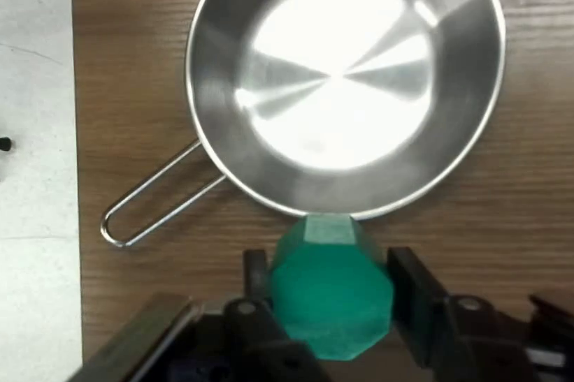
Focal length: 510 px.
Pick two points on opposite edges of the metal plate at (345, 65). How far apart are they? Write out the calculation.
Real size: about 13.7 cm
Opposite edges: (189, 97), (496, 97)
Size in the image = 496 - 189 = 307 px
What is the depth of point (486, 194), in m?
0.246
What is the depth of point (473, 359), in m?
0.099
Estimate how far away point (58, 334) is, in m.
1.114
